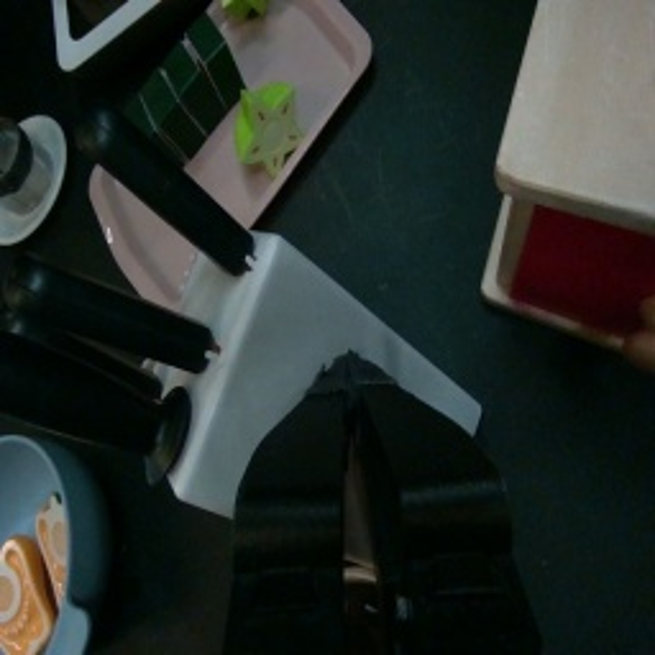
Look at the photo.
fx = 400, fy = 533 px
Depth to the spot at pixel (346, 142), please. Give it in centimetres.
30.2 cm
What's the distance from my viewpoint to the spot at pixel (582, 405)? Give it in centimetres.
22.0 cm
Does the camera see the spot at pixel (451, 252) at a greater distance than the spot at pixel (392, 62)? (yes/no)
no
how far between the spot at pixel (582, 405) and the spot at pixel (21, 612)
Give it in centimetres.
38.2 cm
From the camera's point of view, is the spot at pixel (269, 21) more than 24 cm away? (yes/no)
yes
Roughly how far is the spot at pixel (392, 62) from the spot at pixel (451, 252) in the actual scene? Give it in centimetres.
12.8 cm
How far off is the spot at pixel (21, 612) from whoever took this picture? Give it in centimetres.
28.2 cm
